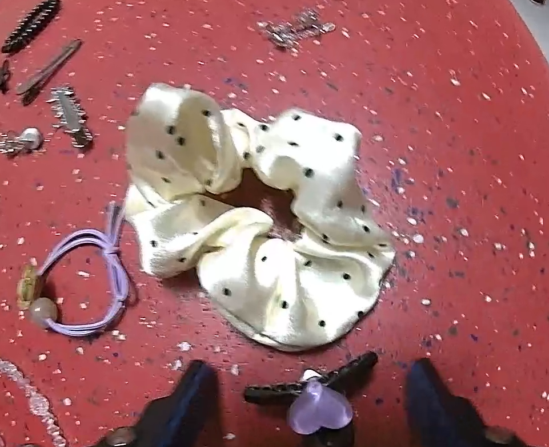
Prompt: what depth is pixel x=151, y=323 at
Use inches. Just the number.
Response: 5.0

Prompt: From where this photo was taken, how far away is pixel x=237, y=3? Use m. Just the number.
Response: 0.188

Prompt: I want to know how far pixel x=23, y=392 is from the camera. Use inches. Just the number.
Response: 4.8

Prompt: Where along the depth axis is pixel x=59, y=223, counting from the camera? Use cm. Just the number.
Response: 14.8

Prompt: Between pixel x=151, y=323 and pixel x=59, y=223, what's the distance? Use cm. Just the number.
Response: 7.2

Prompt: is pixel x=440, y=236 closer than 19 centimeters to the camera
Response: yes

